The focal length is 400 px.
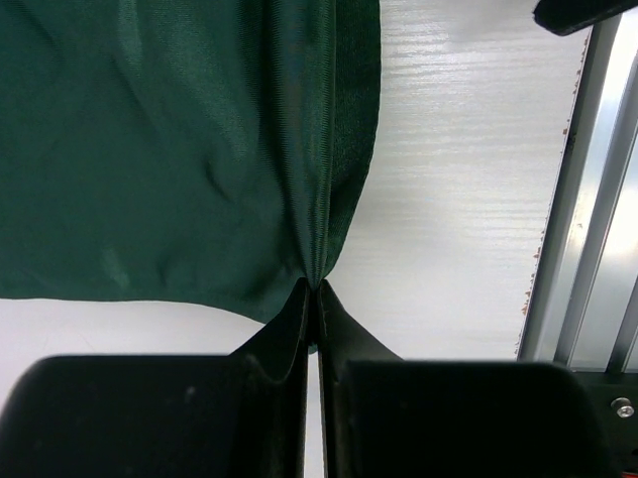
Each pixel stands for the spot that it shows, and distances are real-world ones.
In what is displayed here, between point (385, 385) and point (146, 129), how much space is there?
18.0cm

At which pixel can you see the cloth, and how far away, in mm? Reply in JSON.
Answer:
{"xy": [180, 148], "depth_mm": 181}

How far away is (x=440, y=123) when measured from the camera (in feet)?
0.57

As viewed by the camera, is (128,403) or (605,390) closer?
(128,403)

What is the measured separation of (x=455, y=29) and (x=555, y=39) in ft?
0.13

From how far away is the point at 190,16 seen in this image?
0.16 m

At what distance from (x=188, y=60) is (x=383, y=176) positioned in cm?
9.8

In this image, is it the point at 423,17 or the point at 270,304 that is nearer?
the point at 423,17

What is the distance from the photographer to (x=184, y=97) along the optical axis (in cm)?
17.1

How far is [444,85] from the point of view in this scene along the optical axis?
0.17 metres

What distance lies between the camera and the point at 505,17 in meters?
0.16

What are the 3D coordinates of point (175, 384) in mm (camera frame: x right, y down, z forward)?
(-12, 12, 33)

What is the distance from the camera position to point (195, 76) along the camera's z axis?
0.17 meters

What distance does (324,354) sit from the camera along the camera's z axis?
0.265ft

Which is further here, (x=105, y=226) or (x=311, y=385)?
(x=105, y=226)

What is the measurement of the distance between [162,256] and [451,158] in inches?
5.93

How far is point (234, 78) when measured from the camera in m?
0.17

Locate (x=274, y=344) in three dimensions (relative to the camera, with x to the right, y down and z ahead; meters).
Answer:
(-0.010, 0.023, 0.087)
